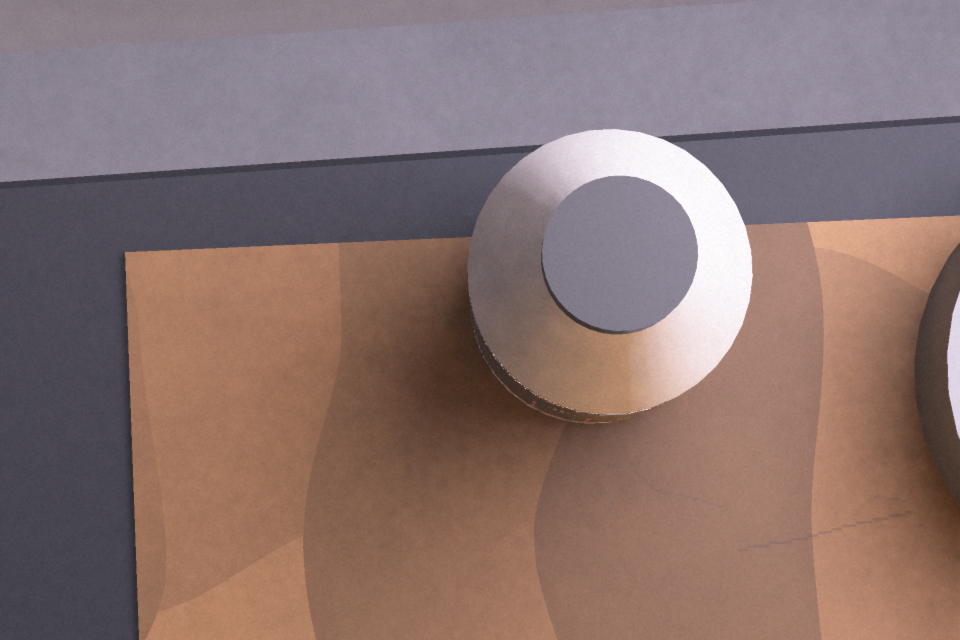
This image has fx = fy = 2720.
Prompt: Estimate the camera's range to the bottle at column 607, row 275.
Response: about 523 millimeters

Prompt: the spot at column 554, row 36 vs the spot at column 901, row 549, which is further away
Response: the spot at column 554, row 36

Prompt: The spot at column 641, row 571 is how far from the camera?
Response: about 663 millimeters

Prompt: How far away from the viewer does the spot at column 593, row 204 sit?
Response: about 523 millimeters

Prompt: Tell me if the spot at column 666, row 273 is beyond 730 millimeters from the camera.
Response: no

